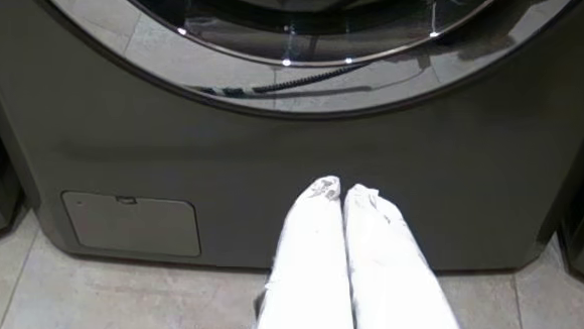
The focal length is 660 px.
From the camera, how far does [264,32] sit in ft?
2.00

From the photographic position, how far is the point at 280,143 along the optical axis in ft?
2.31

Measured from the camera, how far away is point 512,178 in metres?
0.74

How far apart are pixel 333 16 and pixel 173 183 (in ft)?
0.89

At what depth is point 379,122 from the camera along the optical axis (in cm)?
67.8

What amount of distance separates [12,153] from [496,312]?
24.66 inches

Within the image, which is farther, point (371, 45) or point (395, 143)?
point (395, 143)

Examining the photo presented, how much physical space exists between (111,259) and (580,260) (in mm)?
622

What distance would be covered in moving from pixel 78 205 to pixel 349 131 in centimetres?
34.5

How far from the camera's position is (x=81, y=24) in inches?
23.67

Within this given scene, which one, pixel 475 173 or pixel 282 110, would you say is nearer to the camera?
pixel 282 110

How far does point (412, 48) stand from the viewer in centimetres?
61.1

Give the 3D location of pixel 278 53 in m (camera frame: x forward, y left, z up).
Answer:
(0.615, 0.012, 0.097)

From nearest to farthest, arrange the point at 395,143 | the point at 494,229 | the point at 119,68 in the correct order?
the point at 119,68 → the point at 395,143 → the point at 494,229

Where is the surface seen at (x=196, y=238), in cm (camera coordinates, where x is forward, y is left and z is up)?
(82.7, 11.8, -9.3)

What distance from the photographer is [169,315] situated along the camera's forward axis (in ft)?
2.76

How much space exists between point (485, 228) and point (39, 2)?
1.788ft

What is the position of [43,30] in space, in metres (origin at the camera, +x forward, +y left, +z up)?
(0.620, 0.225, 0.120)

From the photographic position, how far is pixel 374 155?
71.2cm

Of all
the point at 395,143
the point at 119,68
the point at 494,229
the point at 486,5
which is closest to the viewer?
the point at 486,5

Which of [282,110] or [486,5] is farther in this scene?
[282,110]

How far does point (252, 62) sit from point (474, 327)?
1.504 feet

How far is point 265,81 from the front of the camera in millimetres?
632
